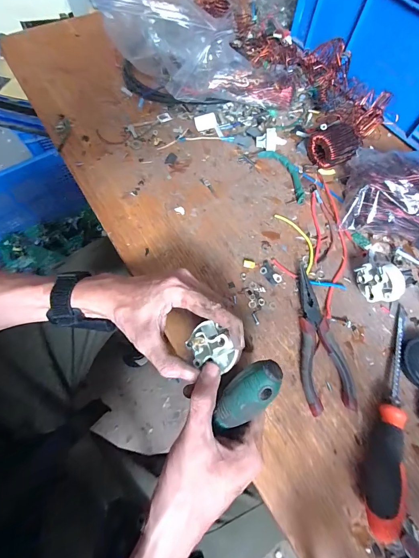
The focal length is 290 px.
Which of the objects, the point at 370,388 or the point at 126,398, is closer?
the point at 370,388

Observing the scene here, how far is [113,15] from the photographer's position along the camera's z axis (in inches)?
12.96

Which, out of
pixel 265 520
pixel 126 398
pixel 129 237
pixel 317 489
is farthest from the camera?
pixel 126 398

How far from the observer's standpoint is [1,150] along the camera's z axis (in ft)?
4.606

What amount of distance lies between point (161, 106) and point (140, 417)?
0.873 meters

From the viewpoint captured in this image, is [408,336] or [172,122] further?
[172,122]

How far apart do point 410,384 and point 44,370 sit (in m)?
0.517

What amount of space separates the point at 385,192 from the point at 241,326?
260mm

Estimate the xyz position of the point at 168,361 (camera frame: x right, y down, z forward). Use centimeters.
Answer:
(-3.4, 6.6, 28.0)

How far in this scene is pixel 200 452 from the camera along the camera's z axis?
0.849ft

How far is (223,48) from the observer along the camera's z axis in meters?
0.411

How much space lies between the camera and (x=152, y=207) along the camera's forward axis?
40.4 centimetres

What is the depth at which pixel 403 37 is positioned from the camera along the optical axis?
0.345 m

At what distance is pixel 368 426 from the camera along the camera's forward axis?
1.061 ft

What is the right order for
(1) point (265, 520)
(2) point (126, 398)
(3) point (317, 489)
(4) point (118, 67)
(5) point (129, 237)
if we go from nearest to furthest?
(3) point (317, 489)
(5) point (129, 237)
(1) point (265, 520)
(4) point (118, 67)
(2) point (126, 398)

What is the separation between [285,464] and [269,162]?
377mm

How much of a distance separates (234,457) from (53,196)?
100.0 centimetres

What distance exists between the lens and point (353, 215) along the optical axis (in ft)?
1.201

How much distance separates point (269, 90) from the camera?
1.329 ft

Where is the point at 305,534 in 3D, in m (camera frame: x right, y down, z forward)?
(0.091, 0.221, 0.308)

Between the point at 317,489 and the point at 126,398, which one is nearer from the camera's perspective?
the point at 317,489

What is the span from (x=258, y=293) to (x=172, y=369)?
142 millimetres

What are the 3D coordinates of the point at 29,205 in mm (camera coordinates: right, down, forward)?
(-592, -263, 974)
